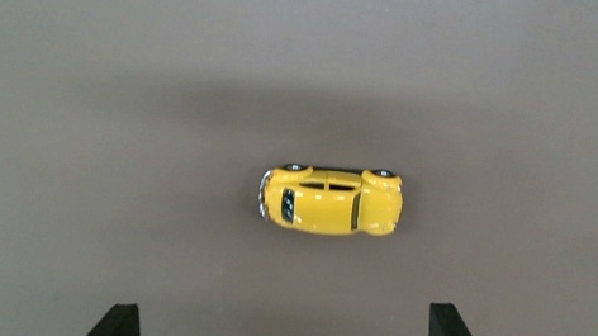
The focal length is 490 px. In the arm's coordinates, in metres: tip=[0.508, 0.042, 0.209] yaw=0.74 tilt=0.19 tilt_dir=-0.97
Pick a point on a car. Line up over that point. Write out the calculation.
Car: at (303, 197)
Where the gripper would land: (310, 128)
Offset right in the picture ~ -0.005 m
Offset up in the picture ~ -0.043 m
Picture right, in the arm's axes = (cos(yaw), sin(yaw)) = (cos(0.74), sin(0.74)) = (0.738, 0.674)
Picture up, in the arm's axes = (-sin(yaw), cos(yaw)) = (-0.674, 0.738)
Move = offset right * picture right + offset up * picture up = -0.005 * (0.738, 0.674) + (-0.043) * (-0.674, 0.738) = (0.025, -0.035) m
Goal = tip + move = (0.508, 0.042) + (0.025, -0.035) = (0.533, 0.007) m
Distance to move = sqrt(0.025**2 + (-0.035)**2) = 0.043 m
Lined up before the move (within 0.02 m)? 0.043 >= 0.02, so no
